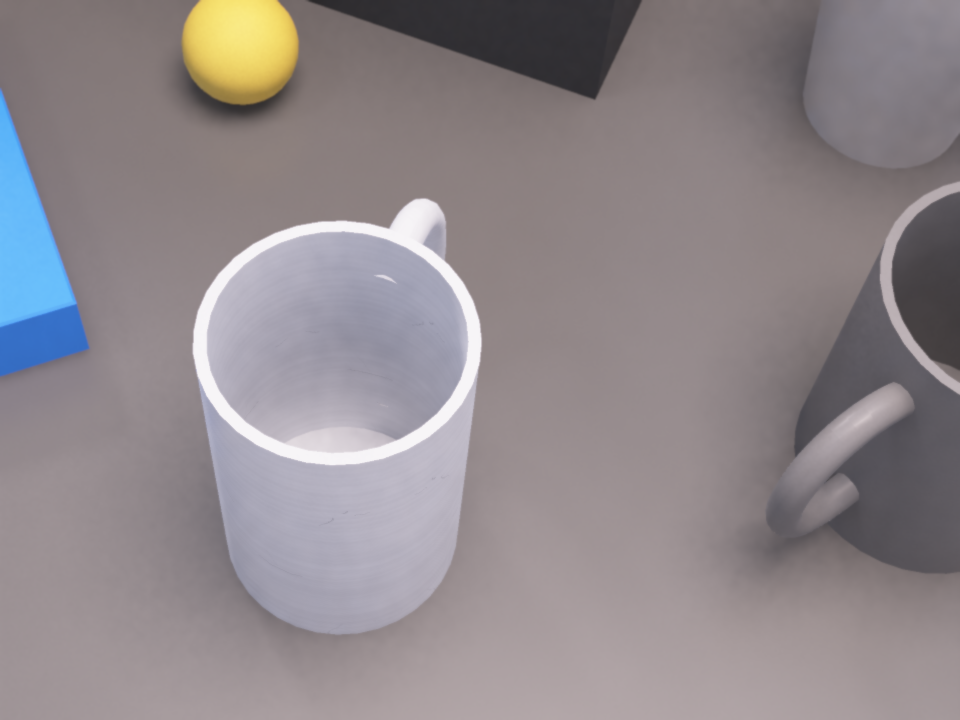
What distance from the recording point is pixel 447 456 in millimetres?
379

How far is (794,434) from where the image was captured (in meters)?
0.49

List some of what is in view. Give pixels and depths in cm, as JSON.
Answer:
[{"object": "ball", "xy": [240, 48], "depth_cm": 51.1}]

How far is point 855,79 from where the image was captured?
1.690ft

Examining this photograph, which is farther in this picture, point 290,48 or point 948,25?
point 290,48

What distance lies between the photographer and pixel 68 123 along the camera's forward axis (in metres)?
0.53

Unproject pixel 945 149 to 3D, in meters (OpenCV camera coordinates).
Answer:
(0.166, -0.075, 0.550)

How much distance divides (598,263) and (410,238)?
0.14 m

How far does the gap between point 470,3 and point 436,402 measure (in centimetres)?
17.3

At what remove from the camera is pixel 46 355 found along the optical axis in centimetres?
48.0

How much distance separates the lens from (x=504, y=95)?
553 millimetres

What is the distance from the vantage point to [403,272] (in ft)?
1.30

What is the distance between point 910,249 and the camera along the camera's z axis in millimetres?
440

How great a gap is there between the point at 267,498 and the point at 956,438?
17.9cm

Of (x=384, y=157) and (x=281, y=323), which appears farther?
(x=384, y=157)

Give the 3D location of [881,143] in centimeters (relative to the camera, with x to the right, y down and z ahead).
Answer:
(13.9, -7.5, 53.5)

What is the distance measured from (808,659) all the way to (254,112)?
0.26 meters

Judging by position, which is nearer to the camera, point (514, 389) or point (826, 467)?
point (826, 467)
